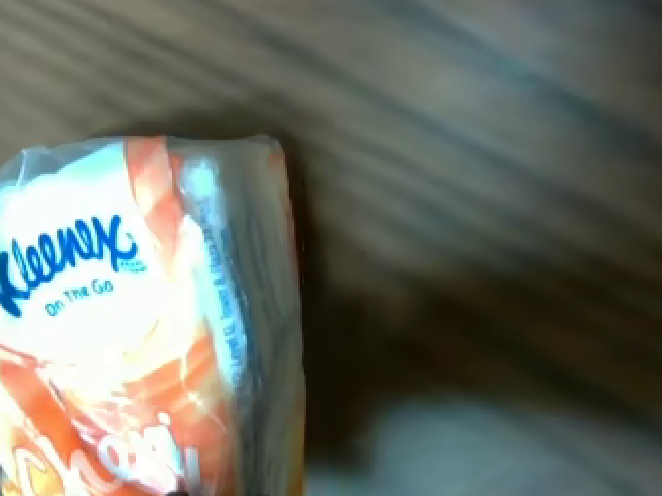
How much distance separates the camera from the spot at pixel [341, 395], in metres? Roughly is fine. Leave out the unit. 0.11
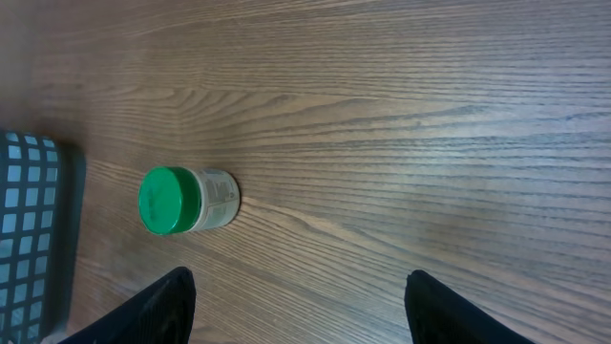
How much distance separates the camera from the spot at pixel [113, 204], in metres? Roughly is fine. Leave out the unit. 0.48
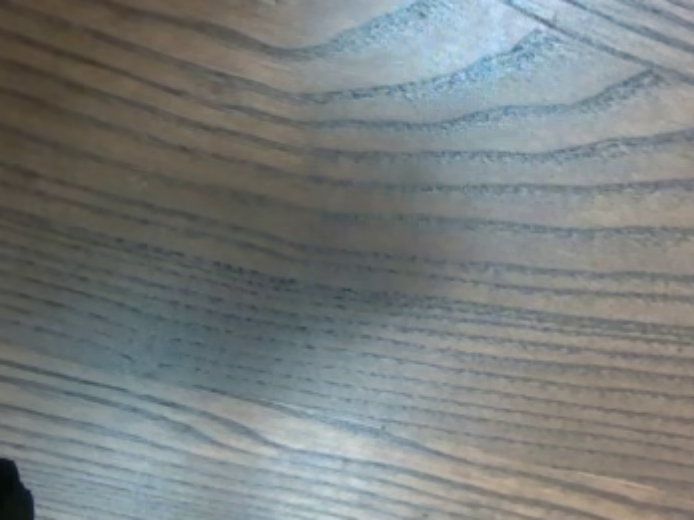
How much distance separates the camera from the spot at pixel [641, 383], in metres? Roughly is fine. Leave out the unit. 0.20
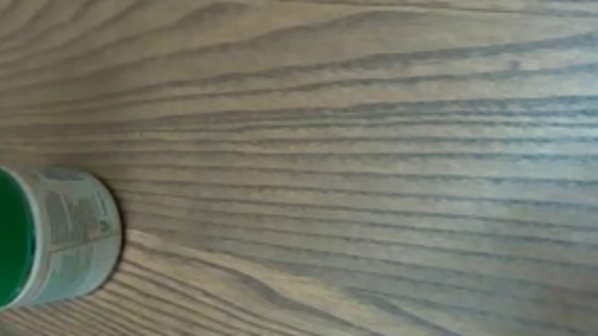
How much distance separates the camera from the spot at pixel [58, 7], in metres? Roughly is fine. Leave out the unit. 0.38
